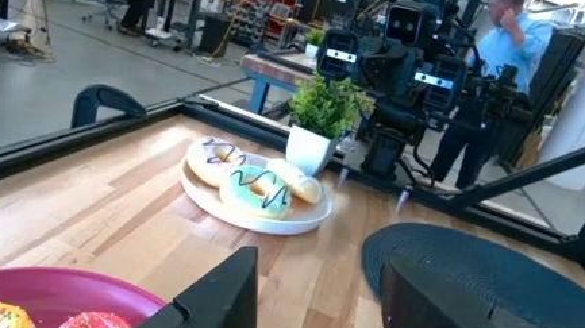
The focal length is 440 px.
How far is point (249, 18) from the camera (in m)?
4.676
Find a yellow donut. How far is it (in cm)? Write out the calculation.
Pixel: (306, 186)
Edges: (268, 163), (321, 197)
Apparent size = sqrt((321 - 268)^2 + (197 - 163)^2) = 63 px
Physical size: about 8.1 cm
Distance = focal length * physical size / apparent size = 440 * 8.1 / 63 = 56.6 cm
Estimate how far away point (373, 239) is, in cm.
55.7
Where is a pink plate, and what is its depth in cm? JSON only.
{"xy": [54, 292], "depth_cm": 29.8}
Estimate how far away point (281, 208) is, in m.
0.494
